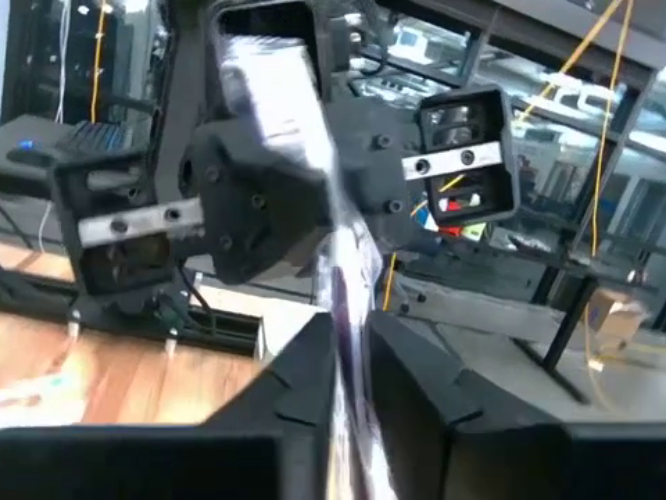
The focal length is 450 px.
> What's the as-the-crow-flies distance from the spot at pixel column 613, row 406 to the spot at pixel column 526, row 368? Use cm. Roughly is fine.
Roughly 53 cm
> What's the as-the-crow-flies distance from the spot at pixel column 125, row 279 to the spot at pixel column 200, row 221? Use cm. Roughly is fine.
Roughly 4 cm
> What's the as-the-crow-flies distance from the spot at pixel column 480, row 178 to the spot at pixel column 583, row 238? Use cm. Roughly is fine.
Roughly 426 cm
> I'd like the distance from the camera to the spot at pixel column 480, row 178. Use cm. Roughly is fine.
Roughly 21 cm
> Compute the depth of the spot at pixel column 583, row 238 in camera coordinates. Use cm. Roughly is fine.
Roughly 392 cm
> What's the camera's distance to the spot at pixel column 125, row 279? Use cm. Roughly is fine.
Roughly 18 cm
